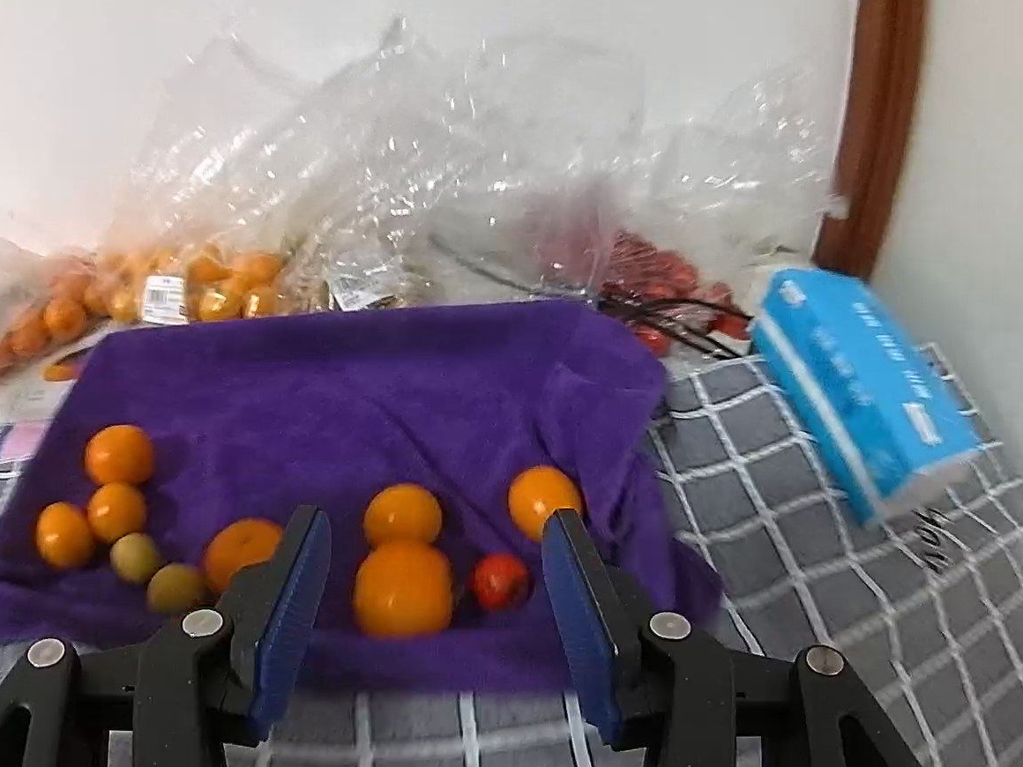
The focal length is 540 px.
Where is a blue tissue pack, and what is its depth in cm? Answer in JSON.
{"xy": [893, 436], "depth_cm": 19.6}
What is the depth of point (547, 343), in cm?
31.6
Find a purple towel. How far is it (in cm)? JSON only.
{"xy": [261, 416], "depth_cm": 31.4}
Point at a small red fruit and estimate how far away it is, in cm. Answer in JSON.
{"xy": [496, 580], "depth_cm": 21.0}
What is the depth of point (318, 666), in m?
0.186
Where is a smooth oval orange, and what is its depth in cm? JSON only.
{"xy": [541, 492], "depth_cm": 23.4}
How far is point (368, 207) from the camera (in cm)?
33.9
